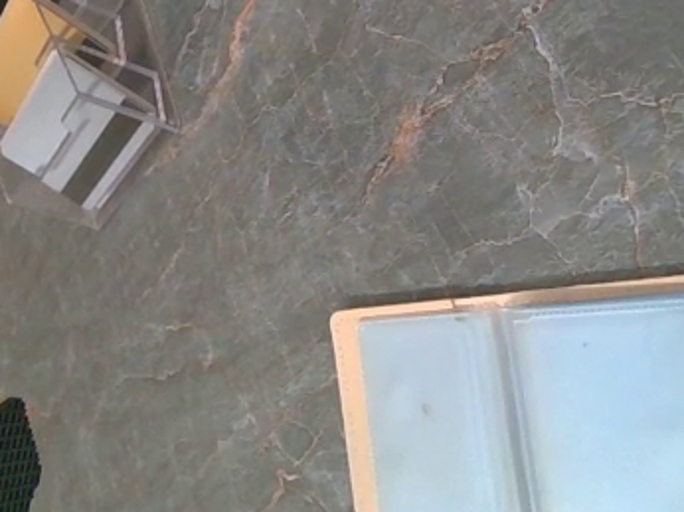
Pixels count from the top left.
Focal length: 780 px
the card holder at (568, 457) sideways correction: right: 44 mm
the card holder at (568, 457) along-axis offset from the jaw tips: 83 mm
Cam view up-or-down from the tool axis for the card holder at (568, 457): down
